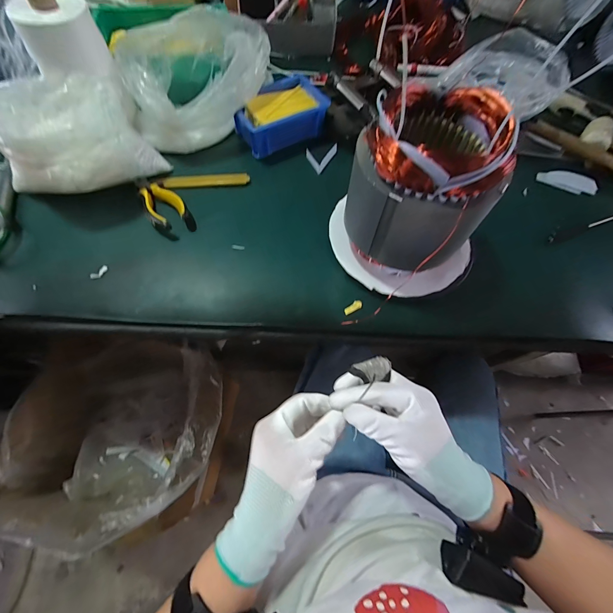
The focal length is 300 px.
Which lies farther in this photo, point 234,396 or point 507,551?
point 234,396

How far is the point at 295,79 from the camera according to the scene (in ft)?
1.688

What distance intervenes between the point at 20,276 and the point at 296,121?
17.46 inches

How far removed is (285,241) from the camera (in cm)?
42.5

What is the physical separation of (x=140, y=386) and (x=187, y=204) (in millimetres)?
568

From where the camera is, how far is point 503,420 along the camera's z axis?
1134mm

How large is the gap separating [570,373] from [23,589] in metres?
1.839

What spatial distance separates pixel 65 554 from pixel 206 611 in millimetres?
408

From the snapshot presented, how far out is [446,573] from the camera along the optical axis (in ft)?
0.866

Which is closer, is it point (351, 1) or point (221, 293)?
point (221, 293)

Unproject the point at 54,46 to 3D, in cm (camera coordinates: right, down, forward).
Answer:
(-32.9, -34.0, 38.7)

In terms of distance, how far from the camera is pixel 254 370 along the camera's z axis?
3.503 feet

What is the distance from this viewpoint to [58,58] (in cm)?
39.5

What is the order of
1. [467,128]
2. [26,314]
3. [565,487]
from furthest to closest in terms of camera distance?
1. [565,487]
2. [26,314]
3. [467,128]

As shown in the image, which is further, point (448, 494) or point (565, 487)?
point (565, 487)

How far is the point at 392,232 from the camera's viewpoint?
0.322 metres

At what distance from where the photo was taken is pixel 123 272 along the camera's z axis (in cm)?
39.8

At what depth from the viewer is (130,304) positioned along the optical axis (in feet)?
1.234

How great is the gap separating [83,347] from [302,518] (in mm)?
671

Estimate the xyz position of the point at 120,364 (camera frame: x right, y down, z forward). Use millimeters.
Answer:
(-483, 151, 771)

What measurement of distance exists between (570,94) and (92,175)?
91.1cm

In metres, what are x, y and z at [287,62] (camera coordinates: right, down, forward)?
(-0.041, -0.521, 0.633)

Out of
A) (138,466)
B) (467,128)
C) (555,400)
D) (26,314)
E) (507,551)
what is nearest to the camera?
(507,551)
